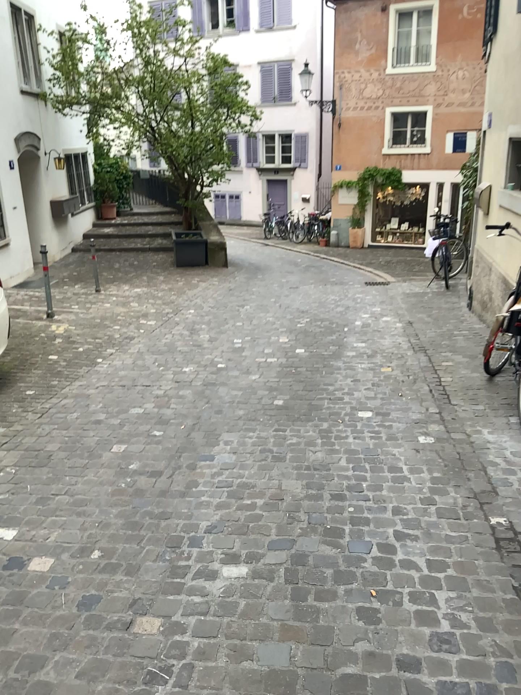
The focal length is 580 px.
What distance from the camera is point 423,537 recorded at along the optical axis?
2457 millimetres

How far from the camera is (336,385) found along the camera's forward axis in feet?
14.6

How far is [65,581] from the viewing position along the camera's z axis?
89.6 inches

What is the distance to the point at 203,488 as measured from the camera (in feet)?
9.66

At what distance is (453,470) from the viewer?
3.04 metres

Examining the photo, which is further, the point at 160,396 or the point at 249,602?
the point at 160,396

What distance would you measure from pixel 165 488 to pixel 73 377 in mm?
2134

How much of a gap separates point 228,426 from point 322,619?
178 centimetres

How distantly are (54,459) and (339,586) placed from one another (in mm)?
1907

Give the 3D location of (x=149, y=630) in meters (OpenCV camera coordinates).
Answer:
(-0.38, 1.01, 2.00)

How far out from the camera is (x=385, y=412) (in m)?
3.85

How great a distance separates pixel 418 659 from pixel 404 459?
142 cm

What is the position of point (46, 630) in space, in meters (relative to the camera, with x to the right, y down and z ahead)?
(-0.75, 1.02, 2.02)

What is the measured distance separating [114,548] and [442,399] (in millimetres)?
2522

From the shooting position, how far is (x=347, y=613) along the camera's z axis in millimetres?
2041

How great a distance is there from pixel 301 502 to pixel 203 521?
482 mm

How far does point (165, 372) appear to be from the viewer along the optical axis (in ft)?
16.1

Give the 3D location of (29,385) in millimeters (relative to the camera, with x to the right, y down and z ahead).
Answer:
(-1819, 362, 4566)

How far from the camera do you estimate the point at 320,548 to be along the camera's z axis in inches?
95.1
